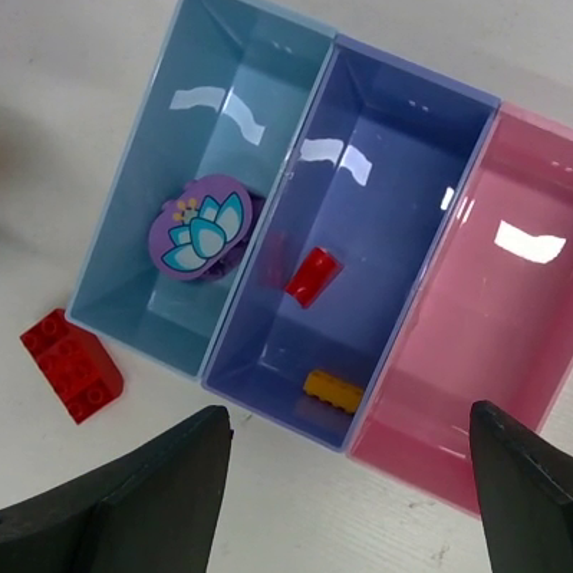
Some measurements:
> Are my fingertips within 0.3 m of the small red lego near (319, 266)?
yes
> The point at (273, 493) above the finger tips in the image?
no
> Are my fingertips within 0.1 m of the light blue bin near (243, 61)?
no
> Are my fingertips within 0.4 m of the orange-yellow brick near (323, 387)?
yes
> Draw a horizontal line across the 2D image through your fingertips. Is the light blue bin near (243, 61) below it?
no
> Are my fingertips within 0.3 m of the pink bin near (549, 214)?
yes
